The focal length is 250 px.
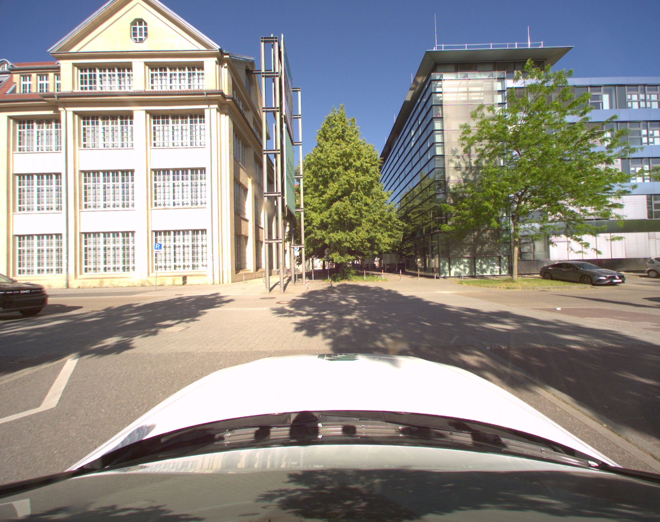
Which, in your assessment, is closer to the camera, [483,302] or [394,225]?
[483,302]

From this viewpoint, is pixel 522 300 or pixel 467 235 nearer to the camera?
pixel 522 300

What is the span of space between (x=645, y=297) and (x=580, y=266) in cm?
818

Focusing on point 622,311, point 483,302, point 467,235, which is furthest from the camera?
point 467,235

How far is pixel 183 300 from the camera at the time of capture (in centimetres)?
1142

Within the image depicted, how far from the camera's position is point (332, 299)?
11.3 metres

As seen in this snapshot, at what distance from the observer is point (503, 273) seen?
21244 millimetres

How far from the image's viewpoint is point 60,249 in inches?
853

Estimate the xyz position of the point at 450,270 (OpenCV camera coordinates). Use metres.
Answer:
(9.87, 0.90, 21.09)

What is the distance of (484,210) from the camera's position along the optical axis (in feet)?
58.5

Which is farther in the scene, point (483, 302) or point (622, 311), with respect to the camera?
point (483, 302)

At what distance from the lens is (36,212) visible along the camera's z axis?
21647mm

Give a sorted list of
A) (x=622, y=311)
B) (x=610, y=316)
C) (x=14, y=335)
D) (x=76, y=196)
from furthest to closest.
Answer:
(x=76, y=196) → (x=622, y=311) → (x=610, y=316) → (x=14, y=335)

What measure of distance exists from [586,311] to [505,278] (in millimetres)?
12103

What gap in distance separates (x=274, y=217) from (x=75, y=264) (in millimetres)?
23884

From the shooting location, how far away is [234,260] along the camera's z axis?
22.2m

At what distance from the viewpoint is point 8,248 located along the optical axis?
21.1 m

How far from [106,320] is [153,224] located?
16813 millimetres

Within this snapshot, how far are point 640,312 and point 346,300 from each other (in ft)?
30.0

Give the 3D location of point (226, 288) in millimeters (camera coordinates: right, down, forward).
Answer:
(-7563, 2008, 17238)

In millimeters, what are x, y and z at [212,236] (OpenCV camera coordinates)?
(-10202, -1906, 20716)

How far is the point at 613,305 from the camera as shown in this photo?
29.2 ft

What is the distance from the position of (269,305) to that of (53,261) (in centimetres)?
2470
